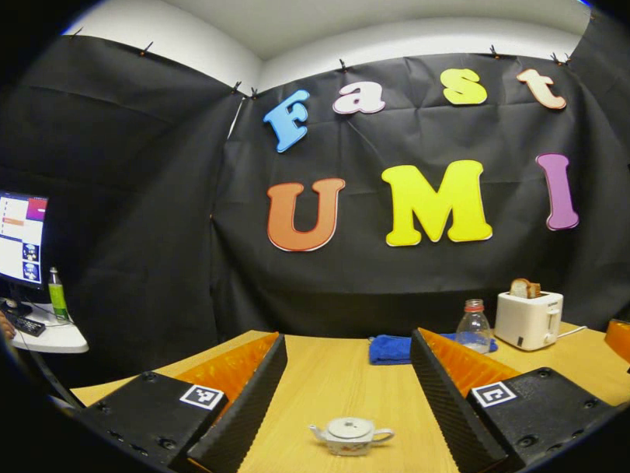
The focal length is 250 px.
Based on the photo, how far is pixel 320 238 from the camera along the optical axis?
826 mm

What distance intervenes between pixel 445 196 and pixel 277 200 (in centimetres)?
60.6

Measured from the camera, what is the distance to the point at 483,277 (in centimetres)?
59.7

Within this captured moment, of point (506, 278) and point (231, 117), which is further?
point (231, 117)

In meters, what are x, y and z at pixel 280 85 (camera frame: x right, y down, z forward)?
(-0.243, -0.980, 1.171)

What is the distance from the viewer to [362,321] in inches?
28.70

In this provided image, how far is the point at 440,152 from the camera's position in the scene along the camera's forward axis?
0.713 metres

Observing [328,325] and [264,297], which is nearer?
[328,325]

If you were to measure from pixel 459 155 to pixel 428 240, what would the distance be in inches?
13.92

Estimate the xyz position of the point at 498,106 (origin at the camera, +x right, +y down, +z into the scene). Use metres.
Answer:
(0.678, -0.576, 0.615)

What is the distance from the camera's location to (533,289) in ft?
1.367

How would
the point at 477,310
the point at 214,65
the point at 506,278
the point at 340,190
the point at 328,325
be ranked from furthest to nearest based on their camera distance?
the point at 214,65
the point at 340,190
the point at 328,325
the point at 506,278
the point at 477,310

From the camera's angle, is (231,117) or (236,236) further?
(231,117)

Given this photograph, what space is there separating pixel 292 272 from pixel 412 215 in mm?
450

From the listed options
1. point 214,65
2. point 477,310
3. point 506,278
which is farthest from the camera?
point 214,65

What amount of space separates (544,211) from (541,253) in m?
0.150

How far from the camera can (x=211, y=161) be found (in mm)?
998

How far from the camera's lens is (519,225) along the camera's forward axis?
55.6 centimetres

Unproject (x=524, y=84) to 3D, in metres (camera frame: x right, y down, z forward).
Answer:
(0.798, -0.700, 0.509)

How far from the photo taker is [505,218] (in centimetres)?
58.7

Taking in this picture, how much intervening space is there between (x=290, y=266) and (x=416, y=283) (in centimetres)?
41.9

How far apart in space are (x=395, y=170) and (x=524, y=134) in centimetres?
52.1

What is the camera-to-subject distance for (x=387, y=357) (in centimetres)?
49.1
